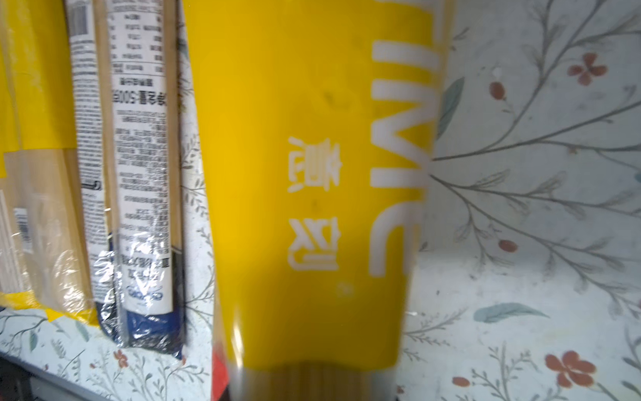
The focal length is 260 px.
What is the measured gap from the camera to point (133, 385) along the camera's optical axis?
0.821 ft

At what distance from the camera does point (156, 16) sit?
154 millimetres

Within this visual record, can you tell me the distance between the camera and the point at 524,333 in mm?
139

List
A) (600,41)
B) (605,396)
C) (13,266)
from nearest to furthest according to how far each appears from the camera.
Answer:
(600,41) < (605,396) < (13,266)

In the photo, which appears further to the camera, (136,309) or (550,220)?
(136,309)

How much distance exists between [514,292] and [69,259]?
0.32 meters

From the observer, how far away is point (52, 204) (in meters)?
0.20

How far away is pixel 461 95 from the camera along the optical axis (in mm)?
129

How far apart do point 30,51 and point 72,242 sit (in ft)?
0.46

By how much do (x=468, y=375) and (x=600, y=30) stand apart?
0.548 feet

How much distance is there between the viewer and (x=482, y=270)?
0.14 m

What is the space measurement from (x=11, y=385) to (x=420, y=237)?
502 mm

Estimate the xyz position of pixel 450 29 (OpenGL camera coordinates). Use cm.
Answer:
(6.2, 7.6, -12.3)

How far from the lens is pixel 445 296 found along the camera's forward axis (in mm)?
148

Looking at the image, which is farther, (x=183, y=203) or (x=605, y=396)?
(x=183, y=203)

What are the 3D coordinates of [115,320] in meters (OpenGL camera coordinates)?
(-0.164, -0.089, -0.203)

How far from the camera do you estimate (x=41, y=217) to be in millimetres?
208
